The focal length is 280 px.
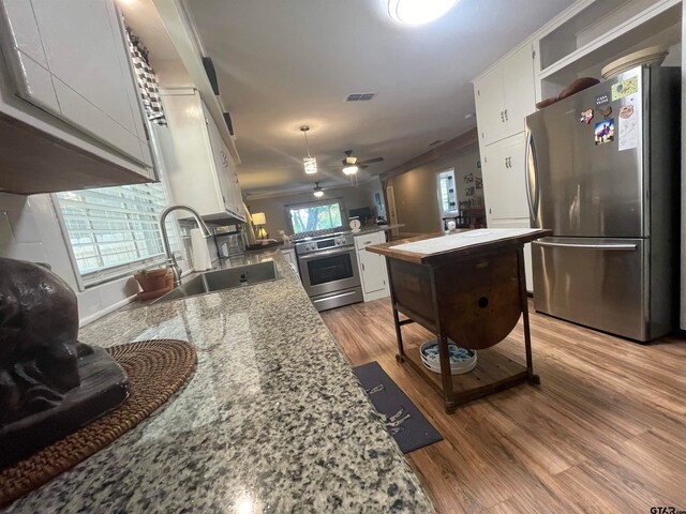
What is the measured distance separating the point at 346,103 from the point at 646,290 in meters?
3.06

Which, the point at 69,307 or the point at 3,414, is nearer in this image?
the point at 3,414

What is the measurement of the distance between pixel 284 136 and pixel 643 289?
4017 millimetres

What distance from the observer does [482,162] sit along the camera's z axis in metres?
3.10

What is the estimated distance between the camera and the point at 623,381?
1.50m

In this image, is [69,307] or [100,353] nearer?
[69,307]

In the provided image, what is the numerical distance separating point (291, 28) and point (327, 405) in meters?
2.32

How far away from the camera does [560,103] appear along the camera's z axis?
6.52 feet

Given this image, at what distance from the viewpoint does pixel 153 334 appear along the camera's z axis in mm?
753

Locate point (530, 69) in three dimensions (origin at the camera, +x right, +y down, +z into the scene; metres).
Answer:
(1.64, -1.65, 2.43)

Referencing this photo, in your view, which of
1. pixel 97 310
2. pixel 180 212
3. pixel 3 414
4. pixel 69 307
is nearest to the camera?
pixel 3 414

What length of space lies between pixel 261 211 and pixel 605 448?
10.0m

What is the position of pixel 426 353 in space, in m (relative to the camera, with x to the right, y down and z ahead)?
(0.54, 0.63, 1.81)

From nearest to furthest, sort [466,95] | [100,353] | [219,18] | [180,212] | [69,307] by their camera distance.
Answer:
[69,307] → [100,353] → [219,18] → [180,212] → [466,95]

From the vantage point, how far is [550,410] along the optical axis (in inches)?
53.9

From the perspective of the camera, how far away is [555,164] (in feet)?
6.91

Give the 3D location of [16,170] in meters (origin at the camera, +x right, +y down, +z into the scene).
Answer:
(-0.73, -0.19, 0.62)

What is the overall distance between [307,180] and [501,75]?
231 inches

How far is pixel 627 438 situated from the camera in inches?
45.8

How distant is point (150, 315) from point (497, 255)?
5.09 ft

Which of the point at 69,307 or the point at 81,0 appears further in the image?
the point at 81,0

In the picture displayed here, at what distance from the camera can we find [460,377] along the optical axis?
5.48ft

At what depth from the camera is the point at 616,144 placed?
173 cm
